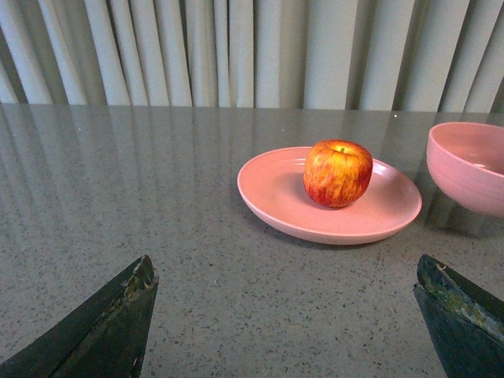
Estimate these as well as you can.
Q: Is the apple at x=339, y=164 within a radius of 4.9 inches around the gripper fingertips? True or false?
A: False.
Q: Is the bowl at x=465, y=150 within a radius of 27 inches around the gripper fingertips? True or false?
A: True.
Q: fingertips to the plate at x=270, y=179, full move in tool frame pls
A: Right 0.6 inches; down 4.2 inches; forward 10.4 inches.
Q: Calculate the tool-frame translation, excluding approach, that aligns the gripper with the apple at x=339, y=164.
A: Right 2.9 inches; down 2.2 inches.
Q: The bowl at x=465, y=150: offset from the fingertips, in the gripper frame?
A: Right 9.7 inches; down 2.8 inches; forward 10.6 inches.
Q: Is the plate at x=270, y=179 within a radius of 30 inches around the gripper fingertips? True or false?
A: True.
